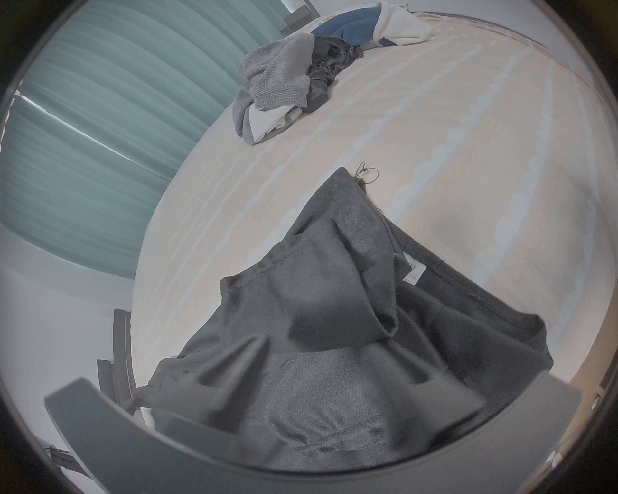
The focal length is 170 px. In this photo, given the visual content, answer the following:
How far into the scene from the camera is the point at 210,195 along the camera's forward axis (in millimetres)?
323

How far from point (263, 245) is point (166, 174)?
156.9 cm

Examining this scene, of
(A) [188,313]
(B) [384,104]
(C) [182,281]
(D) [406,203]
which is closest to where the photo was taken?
(D) [406,203]

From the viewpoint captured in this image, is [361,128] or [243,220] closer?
[361,128]

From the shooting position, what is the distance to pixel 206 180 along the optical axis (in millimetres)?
386

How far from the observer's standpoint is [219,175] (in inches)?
13.24

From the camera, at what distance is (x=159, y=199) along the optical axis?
117.1cm

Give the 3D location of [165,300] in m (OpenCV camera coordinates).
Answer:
(-0.353, 0.132, 0.324)

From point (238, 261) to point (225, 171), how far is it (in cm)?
24.1

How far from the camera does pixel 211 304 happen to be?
0.680ft

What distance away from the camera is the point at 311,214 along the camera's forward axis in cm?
16.1

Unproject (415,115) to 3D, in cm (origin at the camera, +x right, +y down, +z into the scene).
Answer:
(11.5, -14.1, 13.0)

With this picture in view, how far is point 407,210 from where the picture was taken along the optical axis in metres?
0.115

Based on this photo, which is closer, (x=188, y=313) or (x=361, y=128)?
(x=361, y=128)

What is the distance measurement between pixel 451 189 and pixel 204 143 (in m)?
0.983

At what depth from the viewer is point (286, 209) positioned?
0.595 ft

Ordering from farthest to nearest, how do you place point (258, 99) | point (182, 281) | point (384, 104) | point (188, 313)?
point (182, 281) → point (188, 313) → point (258, 99) → point (384, 104)

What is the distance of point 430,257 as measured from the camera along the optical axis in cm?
9.4

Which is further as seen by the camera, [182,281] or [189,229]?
[189,229]

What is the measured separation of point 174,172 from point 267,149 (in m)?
1.429

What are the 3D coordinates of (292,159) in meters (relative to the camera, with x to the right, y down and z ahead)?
(-0.021, -0.118, 0.207)

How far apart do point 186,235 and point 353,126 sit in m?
0.401

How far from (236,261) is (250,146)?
24.3 cm
